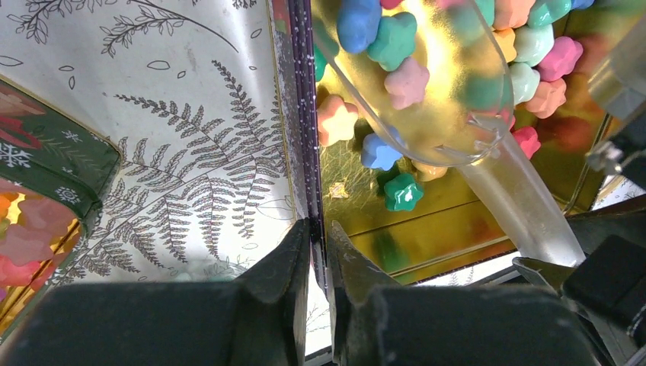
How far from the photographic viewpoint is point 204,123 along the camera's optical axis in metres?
0.155

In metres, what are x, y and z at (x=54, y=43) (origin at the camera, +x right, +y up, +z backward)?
(-0.103, 0.055, -0.124)

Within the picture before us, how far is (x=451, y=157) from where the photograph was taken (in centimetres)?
14.5

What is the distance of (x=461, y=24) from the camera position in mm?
147

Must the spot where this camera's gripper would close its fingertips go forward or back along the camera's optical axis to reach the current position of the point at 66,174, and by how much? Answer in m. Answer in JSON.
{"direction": "back", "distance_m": 0.041}

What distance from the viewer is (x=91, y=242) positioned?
16.6cm

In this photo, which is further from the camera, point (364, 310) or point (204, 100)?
point (204, 100)

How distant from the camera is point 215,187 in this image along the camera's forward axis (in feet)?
0.567

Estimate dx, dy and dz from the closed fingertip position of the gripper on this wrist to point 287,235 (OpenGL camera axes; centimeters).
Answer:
(-1.1, 0.1, 3.2)

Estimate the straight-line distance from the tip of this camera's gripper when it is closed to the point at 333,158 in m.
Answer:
0.043

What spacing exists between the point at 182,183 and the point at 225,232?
0.038m

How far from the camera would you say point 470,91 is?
5.98 inches

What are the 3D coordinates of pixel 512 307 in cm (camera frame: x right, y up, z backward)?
(1.9, -1.2, -3.2)

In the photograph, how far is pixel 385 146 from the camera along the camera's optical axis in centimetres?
16.6

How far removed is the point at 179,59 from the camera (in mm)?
139

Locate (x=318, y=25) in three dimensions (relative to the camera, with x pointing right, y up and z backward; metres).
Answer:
(-0.002, 0.067, -0.136)

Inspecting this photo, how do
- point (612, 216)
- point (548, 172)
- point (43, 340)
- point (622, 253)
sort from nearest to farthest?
1. point (43, 340)
2. point (622, 253)
3. point (612, 216)
4. point (548, 172)

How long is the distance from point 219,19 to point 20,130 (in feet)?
0.271

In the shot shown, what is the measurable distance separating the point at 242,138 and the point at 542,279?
0.161m

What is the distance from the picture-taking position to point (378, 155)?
167 millimetres

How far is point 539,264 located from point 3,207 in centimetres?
24.6

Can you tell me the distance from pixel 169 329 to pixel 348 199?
6.48 inches

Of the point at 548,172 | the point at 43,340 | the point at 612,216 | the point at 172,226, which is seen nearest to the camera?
the point at 43,340

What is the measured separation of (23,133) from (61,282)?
101 millimetres

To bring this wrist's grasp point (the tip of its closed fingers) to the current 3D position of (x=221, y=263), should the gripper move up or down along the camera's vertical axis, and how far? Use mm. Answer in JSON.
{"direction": "down", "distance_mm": 28}

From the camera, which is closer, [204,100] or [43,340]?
[43,340]
